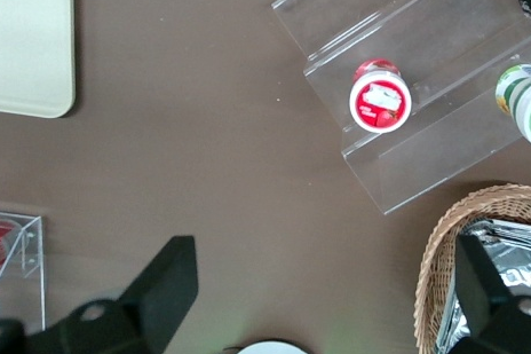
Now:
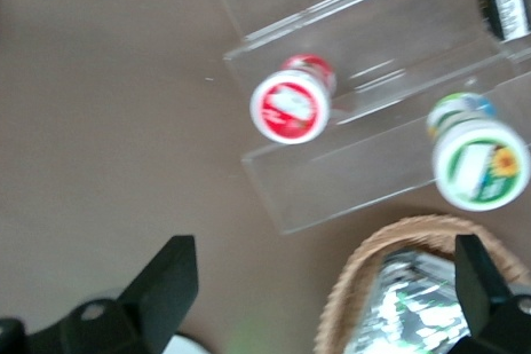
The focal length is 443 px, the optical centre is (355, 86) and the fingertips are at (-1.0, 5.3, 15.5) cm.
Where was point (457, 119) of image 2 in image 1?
[527, 83]
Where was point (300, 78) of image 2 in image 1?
[385, 75]
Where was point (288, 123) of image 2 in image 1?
[382, 114]
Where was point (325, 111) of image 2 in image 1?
[409, 100]
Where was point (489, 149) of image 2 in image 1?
out of view
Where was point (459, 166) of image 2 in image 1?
out of view
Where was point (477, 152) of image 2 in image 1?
out of view
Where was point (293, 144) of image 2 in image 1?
[387, 133]
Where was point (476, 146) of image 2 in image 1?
out of view
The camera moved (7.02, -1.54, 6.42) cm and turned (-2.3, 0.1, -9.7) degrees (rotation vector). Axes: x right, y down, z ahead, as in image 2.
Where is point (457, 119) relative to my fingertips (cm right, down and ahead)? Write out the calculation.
Same point in image 1: (527, 83)
Lens distortion: small
Corrected for the turn = (527, 83) rotated by (2.3, -0.1, 9.7) degrees = (526, 94)
Disparity in x = 526 - 457 = 69 px
Pixels from centre = 526 - 355 = 171 px
Depth = (focal length * move right - pixels from centre * move ahead) / disparity = (443 * 7.02 - 171 * 6.42) / 69 = (3109.86 - 1097.82) / 69 = 2012.04 / 69 = 29.2 cm
Right of the camera = (x - centre x) * depth / focal length = (457 - 355) * 29.2 / 443 = 6.7 cm
Down from the camera = (y - centre y) * depth / focal length = (119 - 86) * 29.2 / 443 = 2.2 cm
From the fingertips = (right, down, depth) - fingertips = (6.7, 2.2, 29.2) - (-1.0, 5.3, 15.5) = (7.7, -3.1, 13.7) cm
Between the fingers? no
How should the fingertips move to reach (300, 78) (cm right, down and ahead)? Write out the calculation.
Same point in image 1: (385, 75)
Lens distortion: small
Corrected for the turn = (385, 75) rotated by (2.3, -0.1, 9.7) degrees = (387, 62)
Disparity in x = 387 - 300 = 87 px
Pixels from centre = 387 - 355 = 32 px
Depth = (focal length * move right - pixels from centre * move ahead) / disparity = (443 * 7.02 - 32 * 6.42) / 87 = (3109.86 - 205.44) / 87 = 2904.42 / 87 = 33.4 cm
Right of the camera = (x - centre x) * depth / focal length = (300 - 355) * 33.4 / 443 = -4.1 cm
Down from the camera = (y - centre y) * depth / focal length = (78 - 86) * 33.4 / 443 = -0.6 cm
From the fingertips = (right, down, depth) - fingertips = (-4.1, -0.6, 33.4) - (-1.0, 5.3, 15.5) = (-3.1, -5.9, 17.9) cm
Between the fingers? no
